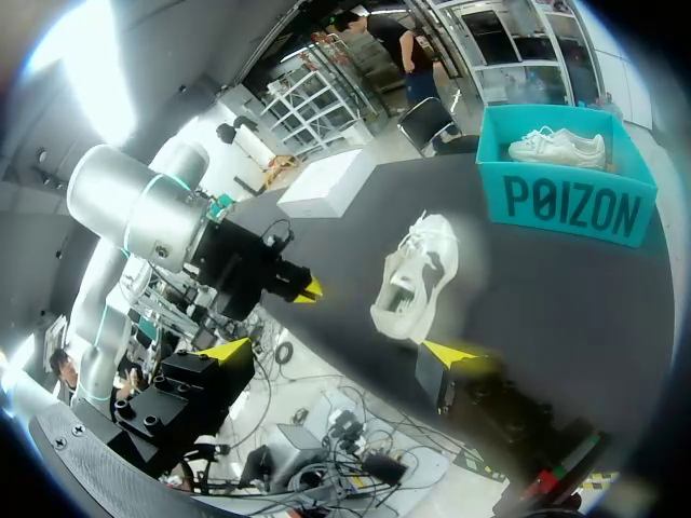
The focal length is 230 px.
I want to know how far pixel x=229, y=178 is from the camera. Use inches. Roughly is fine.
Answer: ~168 inches
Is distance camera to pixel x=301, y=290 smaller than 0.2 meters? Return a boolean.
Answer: false
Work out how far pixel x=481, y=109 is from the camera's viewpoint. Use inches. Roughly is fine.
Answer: ~76 inches
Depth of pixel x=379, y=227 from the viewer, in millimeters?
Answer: ~638 millimeters
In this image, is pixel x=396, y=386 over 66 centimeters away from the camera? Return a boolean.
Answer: false
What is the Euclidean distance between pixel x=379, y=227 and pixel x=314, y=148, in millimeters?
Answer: ~4674 millimeters
